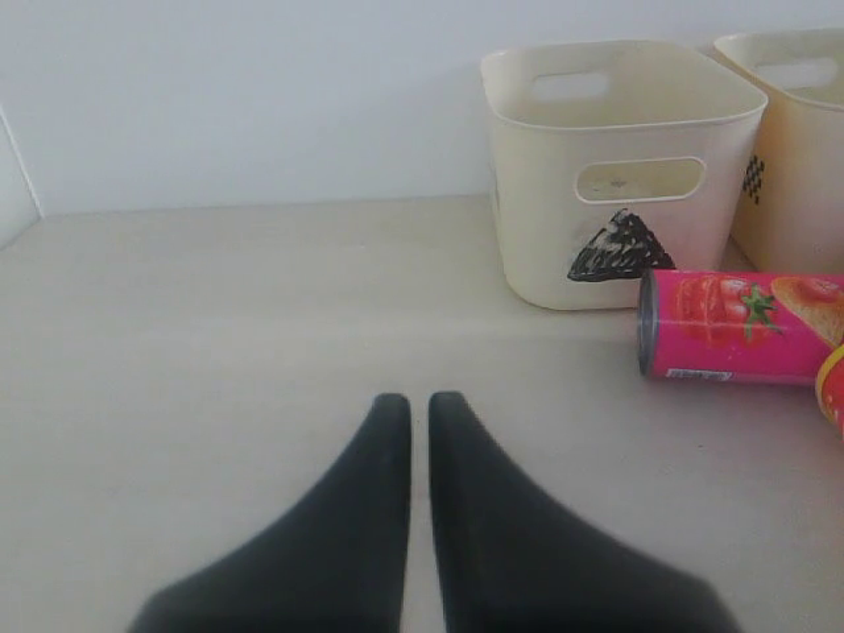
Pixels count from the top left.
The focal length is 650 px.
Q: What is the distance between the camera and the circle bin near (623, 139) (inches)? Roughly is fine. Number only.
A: 16
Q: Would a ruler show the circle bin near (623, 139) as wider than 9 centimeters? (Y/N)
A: Y
